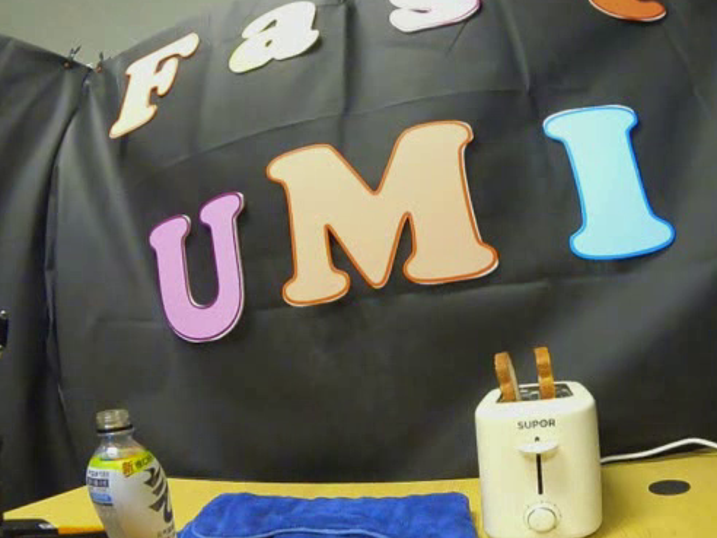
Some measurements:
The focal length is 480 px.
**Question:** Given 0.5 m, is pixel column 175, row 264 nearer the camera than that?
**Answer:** no

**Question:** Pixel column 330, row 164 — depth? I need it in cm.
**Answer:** 91.6

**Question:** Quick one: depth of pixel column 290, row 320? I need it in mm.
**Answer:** 888

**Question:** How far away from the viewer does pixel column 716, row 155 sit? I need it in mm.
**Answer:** 600

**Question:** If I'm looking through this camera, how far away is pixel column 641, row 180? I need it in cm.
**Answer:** 67.9

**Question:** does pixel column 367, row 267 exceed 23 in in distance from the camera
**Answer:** yes

